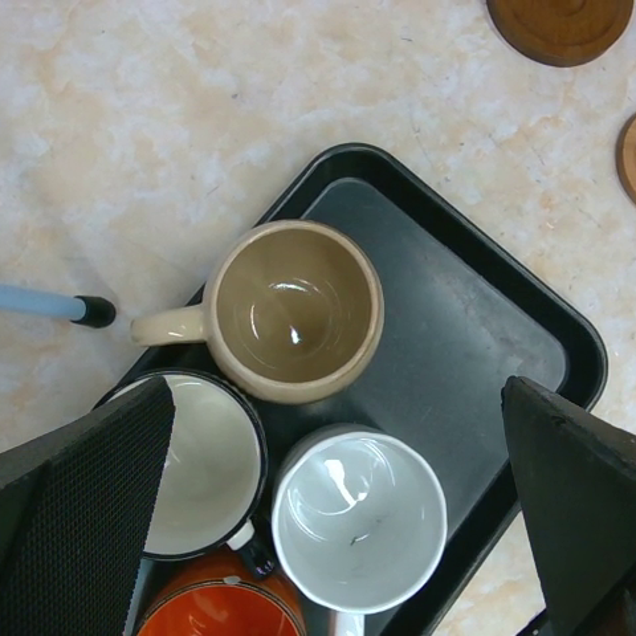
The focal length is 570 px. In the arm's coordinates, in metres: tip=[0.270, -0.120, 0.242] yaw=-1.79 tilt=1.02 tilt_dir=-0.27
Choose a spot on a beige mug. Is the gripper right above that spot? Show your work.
Beige mug: pixel (286, 318)
Where the gripper would land: (314, 398)
Offset right in the image ≈ -0.015 m
Offset up in the image ≈ 0.048 m
Image right, in the arm's axes = (cos(yaw), sin(yaw)) = (cos(-1.79), sin(-1.79)) = (-0.217, -0.976)
Image up, in the arm's axes = (-sin(yaw), cos(yaw)) = (0.976, -0.217)
Move = offset right × image right + offset up × image up = -0.015 × (-0.217, -0.976) + 0.048 × (0.976, -0.217) = (0.050, 0.004) m
New position = tip + move = (0.270, -0.120) + (0.050, 0.004) = (0.320, -0.116) m
Length of the move = √(0.050² + 0.004²) = 0.050 m
Lined up (within 0.02 m)? 0.050 ≥ 0.02, so no
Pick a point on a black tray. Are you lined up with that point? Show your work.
Black tray: pixel (481, 327)
Where the gripper would land: (314, 398)
Offset right in the image ≈ 0.117 m
Offset up in the image ≈ 0.049 m
Image right, in the arm's axes = (cos(yaw), sin(yaw)) = (cos(-1.79), sin(-1.79)) = (-0.217, -0.976)
Image up, in the arm's axes = (-sin(yaw), cos(yaw)) = (0.976, -0.217)
Move = offset right × image right + offset up × image up = 0.117 × (-0.217, -0.976) + 0.049 × (0.976, -0.217) = (0.022, -0.125) m
New position = tip + move = (0.270, -0.120) + (0.022, -0.125) = (0.292, -0.245) m
Length of the move = √(0.022² + (-0.125)²) = 0.127 m
Lined up (within 0.02 m)? 0.127 ≥ 0.02, so no
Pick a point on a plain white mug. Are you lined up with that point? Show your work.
Plain white mug: pixel (361, 510)
Where the gripper would land: (314, 398)
Offset right in the image ≈ 0.033 m
Offset up in the image ≈ -0.070 m
Image right, in the arm's axes = (cos(yaw), sin(yaw)) = (cos(-1.79), sin(-1.79)) = (-0.217, -0.976)
Image up, in the arm's axes = (-sin(yaw), cos(yaw)) = (0.976, -0.217)
Move = offset right × image right + offset up × image up = 0.033 × (-0.217, -0.976) + (-0.070) × (0.976, -0.217) = (-0.075, -0.017) m
New position = tip + move = (0.270, -0.120) + (-0.075, -0.017) = (0.195, -0.137) m
Length of the move = √((-0.075)² + (-0.017)²) = 0.077 m
Lined up (within 0.02 m)? 0.077 ≥ 0.02, so no
